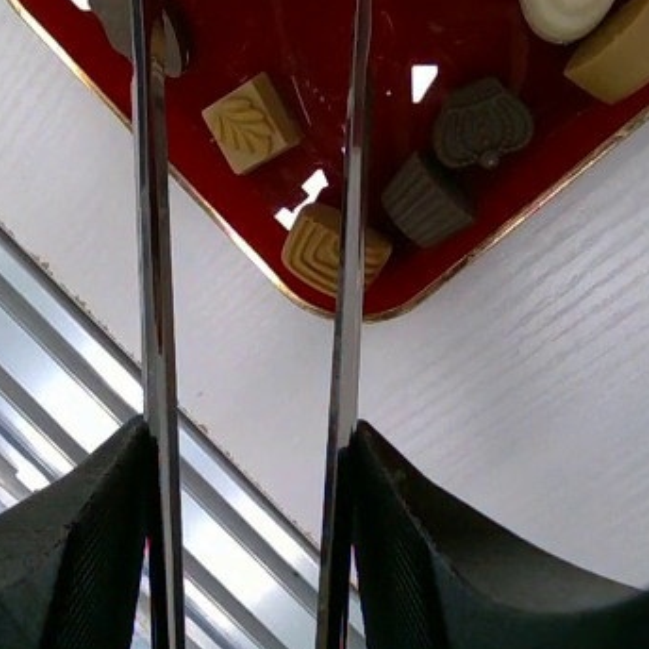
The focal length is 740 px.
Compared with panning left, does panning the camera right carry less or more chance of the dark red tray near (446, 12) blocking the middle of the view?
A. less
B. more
B.
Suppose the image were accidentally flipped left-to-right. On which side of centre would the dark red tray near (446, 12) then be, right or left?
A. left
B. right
A.
